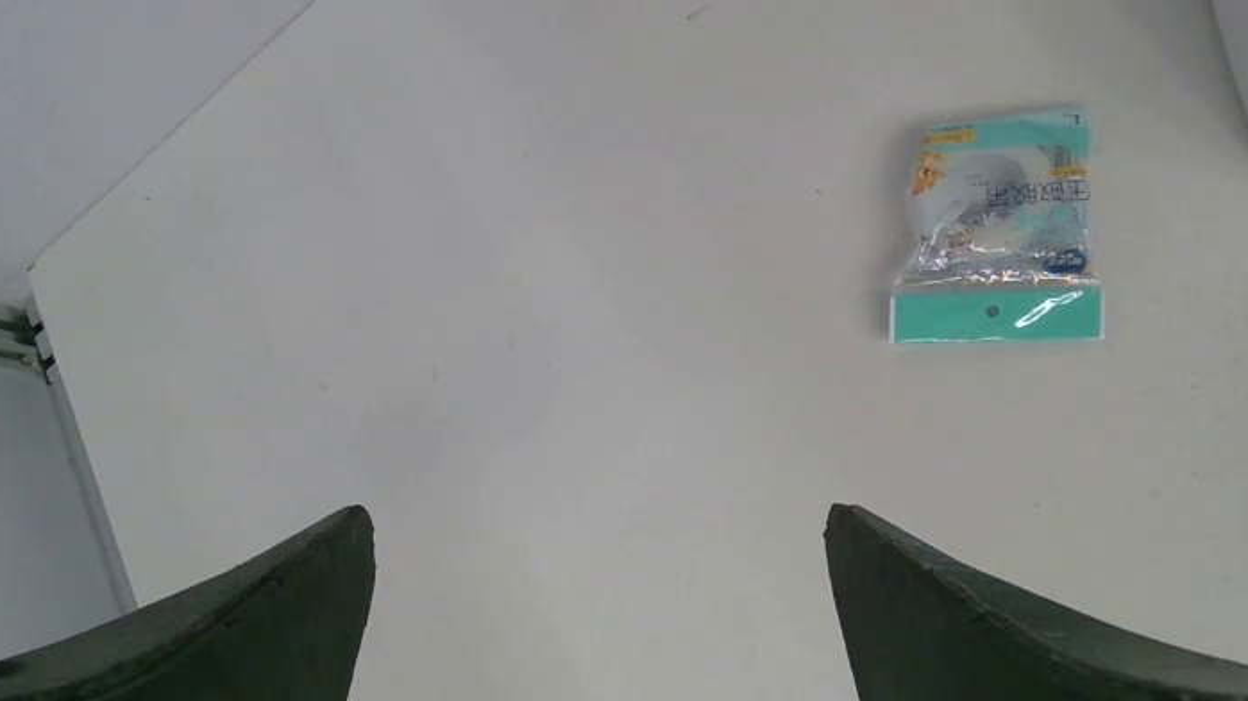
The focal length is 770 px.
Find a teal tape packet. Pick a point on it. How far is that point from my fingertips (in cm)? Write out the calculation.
Where the fingertips would meet: at (599, 525), depth ~ 14.9 cm
Teal tape packet: at (996, 281), depth ~ 30.2 cm
Ahead = object depth - fingertip depth = 30.2 - 14.9 = 15.3 cm
Right of the fingertips ~ 15.4 cm
Down from the fingertips ~ -7.8 cm
Distance = sqrt(ahead**2 + right**2 + down**2) = sqrt(15.3**2 + 15.4**2 + (-7.8)**2) = 23.1 cm
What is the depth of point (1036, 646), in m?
0.080
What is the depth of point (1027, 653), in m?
0.080
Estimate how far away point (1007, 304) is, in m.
0.303
